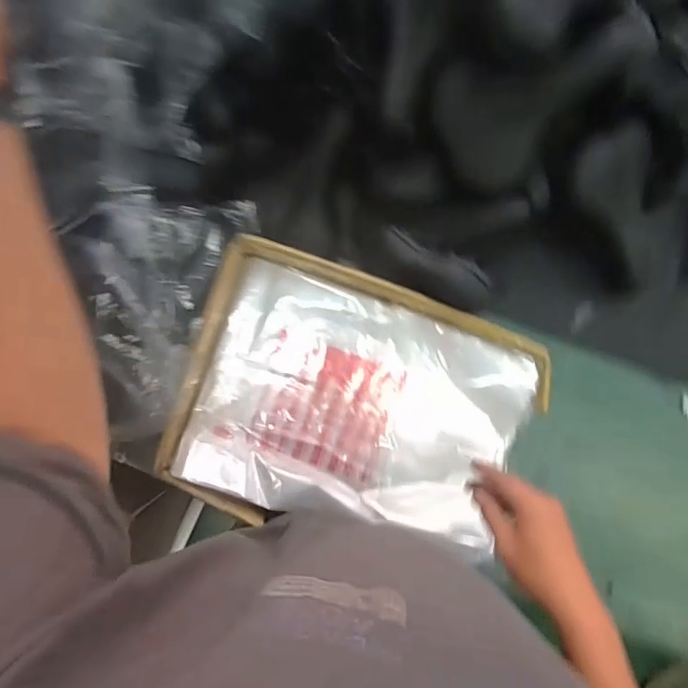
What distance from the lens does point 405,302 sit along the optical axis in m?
0.625

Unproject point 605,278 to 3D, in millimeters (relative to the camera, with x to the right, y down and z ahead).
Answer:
(411, -102, 781)

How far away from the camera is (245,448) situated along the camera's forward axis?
638mm

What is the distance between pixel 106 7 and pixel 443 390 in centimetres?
56.9

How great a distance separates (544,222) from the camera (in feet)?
2.347

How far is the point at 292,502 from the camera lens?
2.064 feet

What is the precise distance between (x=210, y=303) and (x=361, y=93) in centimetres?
34.8

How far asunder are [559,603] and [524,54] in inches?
22.54

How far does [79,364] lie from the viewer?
0.372 meters

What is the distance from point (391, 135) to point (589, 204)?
30.9 centimetres

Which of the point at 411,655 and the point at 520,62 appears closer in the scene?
the point at 411,655

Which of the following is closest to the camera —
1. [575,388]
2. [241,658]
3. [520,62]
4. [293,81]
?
[241,658]

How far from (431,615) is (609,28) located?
0.639 meters

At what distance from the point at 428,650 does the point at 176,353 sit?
380 millimetres

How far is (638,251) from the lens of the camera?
0.769m

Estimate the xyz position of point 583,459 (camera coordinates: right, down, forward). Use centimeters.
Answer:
(40.0, 19.3, 82.9)

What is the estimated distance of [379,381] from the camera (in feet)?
2.171

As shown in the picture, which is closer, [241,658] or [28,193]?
[241,658]

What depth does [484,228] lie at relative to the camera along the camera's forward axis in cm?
69.5

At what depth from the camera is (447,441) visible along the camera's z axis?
0.678 m

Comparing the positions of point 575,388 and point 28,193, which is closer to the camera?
point 28,193

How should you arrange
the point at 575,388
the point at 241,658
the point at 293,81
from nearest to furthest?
1. the point at 241,658
2. the point at 293,81
3. the point at 575,388

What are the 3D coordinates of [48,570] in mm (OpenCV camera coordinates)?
(-147, 113, 248)
